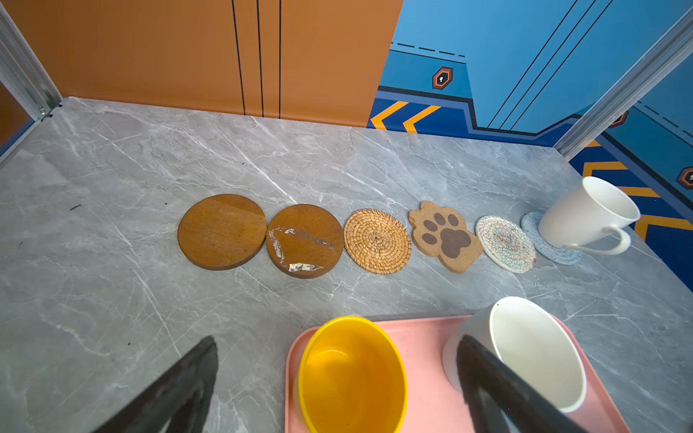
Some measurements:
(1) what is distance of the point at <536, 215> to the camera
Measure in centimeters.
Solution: Roughly 47.8 cm.
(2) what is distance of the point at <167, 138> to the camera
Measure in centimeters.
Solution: Roughly 41.6 cm.
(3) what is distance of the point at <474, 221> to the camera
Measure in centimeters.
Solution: Roughly 44.0 cm.
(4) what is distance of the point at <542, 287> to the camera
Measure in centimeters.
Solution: Roughly 38.4 cm.
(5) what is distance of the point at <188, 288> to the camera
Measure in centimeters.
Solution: Roughly 28.4 cm.
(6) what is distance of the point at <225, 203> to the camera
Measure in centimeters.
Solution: Roughly 34.8 cm.
